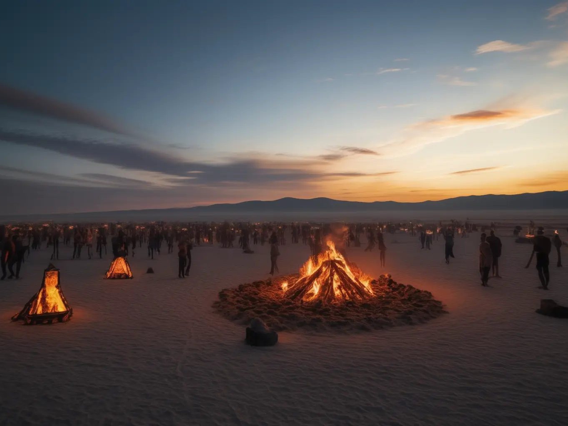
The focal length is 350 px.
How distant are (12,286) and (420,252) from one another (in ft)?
90.1

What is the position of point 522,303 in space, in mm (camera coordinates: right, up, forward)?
(7871, -2983, 11348)

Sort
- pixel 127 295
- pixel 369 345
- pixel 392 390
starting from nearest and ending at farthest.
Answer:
pixel 392 390, pixel 369 345, pixel 127 295

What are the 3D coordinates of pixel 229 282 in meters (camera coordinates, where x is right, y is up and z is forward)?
(-2.52, -3.20, 15.90)

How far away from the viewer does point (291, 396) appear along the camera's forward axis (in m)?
5.72

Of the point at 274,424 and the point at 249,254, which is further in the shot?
the point at 249,254

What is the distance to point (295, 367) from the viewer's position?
686 cm

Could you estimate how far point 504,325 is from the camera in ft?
30.2

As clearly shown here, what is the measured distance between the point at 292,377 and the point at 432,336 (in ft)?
13.5

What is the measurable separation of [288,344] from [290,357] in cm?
82

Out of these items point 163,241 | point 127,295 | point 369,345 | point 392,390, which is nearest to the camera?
point 392,390

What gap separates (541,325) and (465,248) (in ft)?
79.9

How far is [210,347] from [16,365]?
3749 mm

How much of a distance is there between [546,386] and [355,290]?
670 centimetres

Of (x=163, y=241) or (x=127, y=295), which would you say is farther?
(x=163, y=241)

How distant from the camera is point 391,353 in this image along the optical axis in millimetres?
7498

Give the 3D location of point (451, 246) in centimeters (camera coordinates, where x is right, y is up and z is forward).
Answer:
(1059, -211, 2180)

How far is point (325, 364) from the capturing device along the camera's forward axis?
7006 millimetres

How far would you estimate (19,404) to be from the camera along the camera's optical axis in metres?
5.47

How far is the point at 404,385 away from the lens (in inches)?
239

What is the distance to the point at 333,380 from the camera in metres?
6.27

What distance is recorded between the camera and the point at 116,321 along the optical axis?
988cm

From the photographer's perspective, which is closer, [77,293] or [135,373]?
[135,373]
